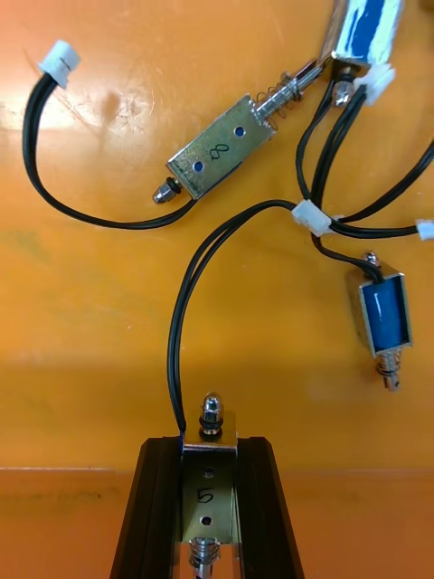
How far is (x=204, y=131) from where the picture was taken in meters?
0.099

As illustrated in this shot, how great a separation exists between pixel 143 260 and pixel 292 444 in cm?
10.1

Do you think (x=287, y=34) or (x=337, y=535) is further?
(x=337, y=535)

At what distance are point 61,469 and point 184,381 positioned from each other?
0.227 ft

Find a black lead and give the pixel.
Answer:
[183,298]

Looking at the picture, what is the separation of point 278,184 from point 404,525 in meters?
0.141

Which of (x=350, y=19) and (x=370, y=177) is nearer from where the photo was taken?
(x=350, y=19)

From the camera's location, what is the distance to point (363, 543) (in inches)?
5.17

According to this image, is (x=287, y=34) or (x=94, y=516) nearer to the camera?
(x=287, y=34)

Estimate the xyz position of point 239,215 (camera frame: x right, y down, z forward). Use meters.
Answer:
(0.010, -0.022, 0.119)

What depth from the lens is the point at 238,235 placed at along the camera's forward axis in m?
0.124

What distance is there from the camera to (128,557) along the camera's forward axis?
66mm

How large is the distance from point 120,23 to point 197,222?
63mm

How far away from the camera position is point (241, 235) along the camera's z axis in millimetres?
124

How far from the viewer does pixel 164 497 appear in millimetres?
81

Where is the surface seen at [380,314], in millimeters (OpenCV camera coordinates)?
(60, 12, 123)

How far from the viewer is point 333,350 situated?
5.49 inches

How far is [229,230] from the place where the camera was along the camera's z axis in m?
0.119
